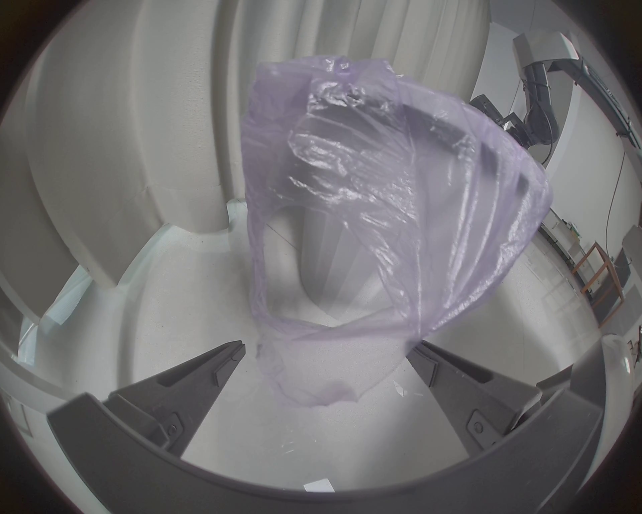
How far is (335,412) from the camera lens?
153mm

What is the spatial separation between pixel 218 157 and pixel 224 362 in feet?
0.781

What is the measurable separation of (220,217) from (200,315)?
0.499 ft

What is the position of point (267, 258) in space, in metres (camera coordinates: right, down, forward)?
(-0.087, 0.003, 0.280)

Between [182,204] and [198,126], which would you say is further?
[182,204]

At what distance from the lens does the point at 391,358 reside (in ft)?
0.670

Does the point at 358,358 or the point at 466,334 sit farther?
the point at 466,334

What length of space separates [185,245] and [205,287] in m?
0.109

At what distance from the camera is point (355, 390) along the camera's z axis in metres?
0.172

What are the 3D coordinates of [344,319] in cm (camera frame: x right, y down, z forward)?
(3.3, 8.5, 22.5)

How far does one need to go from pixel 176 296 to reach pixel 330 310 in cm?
22.2

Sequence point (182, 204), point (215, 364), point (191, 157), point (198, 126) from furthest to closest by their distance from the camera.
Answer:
point (182, 204) > point (191, 157) > point (198, 126) > point (215, 364)

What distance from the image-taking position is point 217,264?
253mm

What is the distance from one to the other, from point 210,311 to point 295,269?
0.460ft

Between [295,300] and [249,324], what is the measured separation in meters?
0.070

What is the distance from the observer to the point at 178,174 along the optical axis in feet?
0.599

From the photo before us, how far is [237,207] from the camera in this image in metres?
0.354

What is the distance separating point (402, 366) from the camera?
19.9cm

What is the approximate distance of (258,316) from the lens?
213mm

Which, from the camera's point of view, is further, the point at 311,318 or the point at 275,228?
the point at 275,228

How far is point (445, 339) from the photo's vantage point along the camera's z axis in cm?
23.8

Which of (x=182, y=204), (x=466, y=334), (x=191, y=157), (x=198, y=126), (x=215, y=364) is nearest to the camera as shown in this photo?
(x=215, y=364)

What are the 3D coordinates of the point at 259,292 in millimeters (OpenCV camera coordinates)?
(-86, 51, 237)
